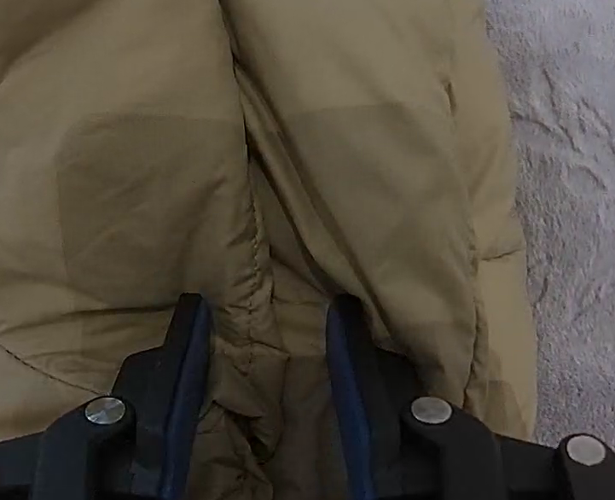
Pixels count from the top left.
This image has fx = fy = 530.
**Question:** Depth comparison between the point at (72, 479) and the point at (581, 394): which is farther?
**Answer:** The point at (581, 394).

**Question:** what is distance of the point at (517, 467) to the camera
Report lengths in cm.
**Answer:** Around 7.5 cm.

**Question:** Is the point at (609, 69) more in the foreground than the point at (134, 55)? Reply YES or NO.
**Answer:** NO.

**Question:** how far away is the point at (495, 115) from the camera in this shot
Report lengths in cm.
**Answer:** Around 10.9 cm.

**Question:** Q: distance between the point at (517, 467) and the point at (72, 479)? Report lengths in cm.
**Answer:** Around 6.7 cm.

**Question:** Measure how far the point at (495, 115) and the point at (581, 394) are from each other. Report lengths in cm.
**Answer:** Around 7.5 cm.

